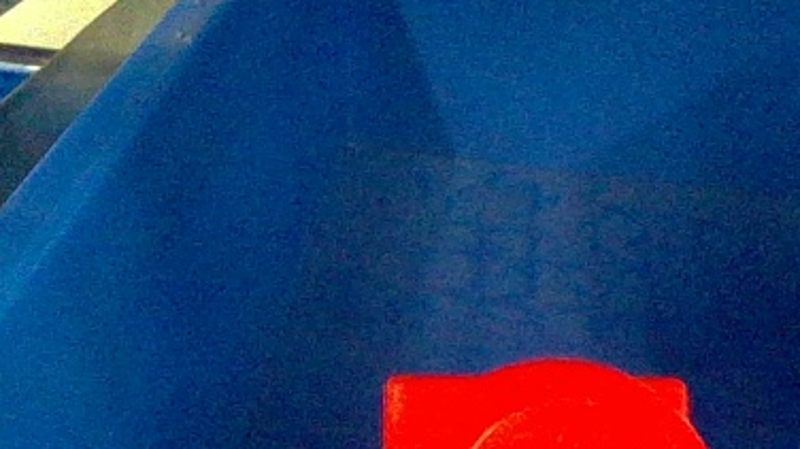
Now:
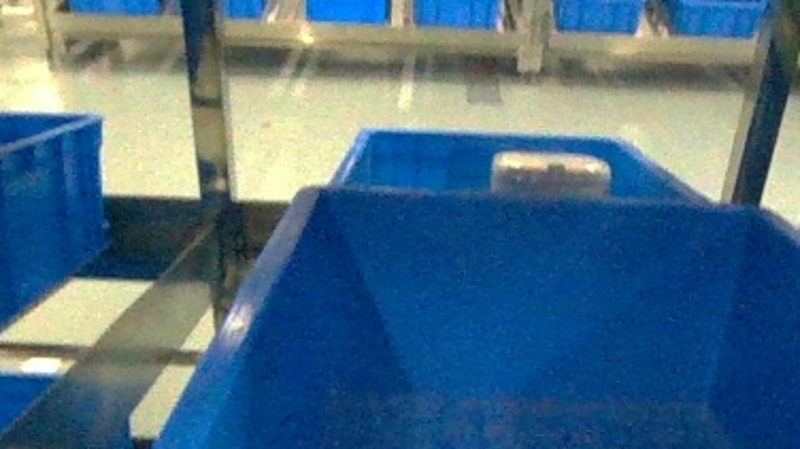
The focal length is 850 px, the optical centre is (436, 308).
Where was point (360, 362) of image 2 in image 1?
[386, 109]
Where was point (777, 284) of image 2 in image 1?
out of view
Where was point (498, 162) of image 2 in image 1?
out of view
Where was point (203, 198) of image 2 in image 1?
out of view
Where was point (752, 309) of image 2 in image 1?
out of view
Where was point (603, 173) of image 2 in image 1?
out of view
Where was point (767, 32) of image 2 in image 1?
out of view
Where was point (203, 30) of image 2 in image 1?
out of view
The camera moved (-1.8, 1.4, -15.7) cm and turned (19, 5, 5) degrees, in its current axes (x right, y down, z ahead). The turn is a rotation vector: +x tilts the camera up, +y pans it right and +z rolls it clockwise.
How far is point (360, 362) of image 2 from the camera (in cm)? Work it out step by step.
In image 1: (386, 109)
Lens distortion: small
With the camera's turn undone = (386, 109) rotated by (-19, -5, -5) degrees = (307, 402)
Parallax in x = 307 − 360 = -53 px
Pixels from centre = 307 − 436 = -129 px
Depth = (focal length × move right − pixels from centre × move ahead) / parallax = (850 × (-1.8) − (-129) × (-15.7)) / (-53) = (-1530 − 2025.3) / (-53) = -3555.3 / (-53) = 67.1 cm
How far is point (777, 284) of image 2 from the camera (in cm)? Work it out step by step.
In image 1: out of view, so can't triangulate
Depth ≈ 59.8 cm
